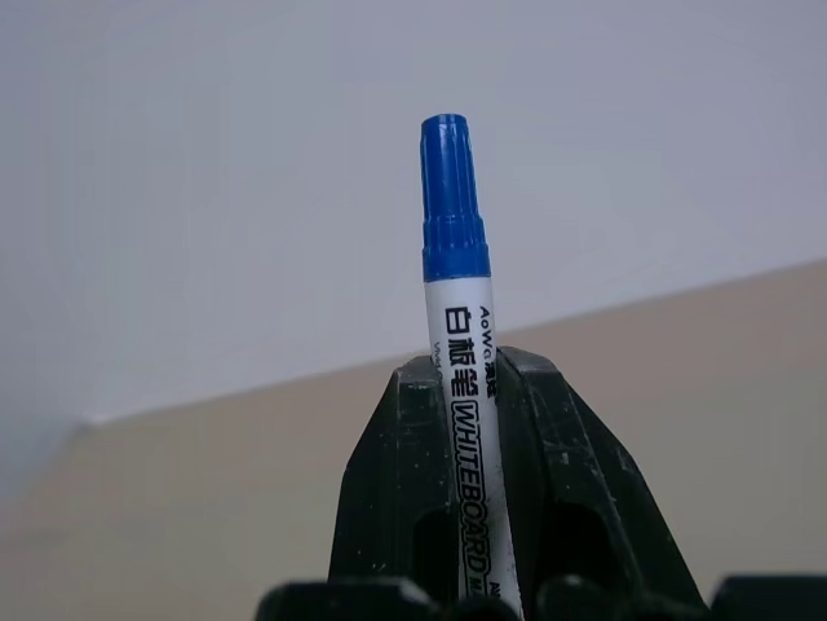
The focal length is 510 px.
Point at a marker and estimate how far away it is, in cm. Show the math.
Pixel: (455, 252)
Opposite edges: (437, 369), (495, 364)
Size in the image = √((495 − 437)² + (369 − 364)²) = 58 px
True size ≈ 1.0 cm
Distance from the camera = focal length × true size ÷ size in the image = 510 × 1.0 ÷ 58 = 8.8 cm
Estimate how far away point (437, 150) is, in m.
0.09
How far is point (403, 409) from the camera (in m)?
0.07
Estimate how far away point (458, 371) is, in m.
0.09
